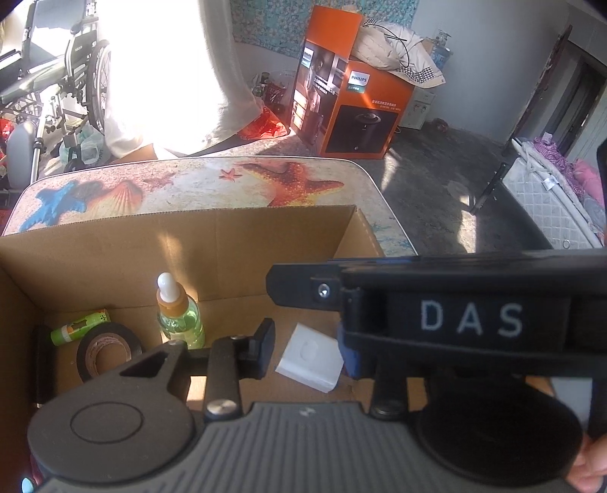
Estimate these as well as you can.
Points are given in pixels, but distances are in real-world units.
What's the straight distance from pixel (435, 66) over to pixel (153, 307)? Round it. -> about 58 in
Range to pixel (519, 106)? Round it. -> about 90 in
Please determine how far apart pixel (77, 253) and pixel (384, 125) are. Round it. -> about 57 in
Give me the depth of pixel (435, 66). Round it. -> about 40 in
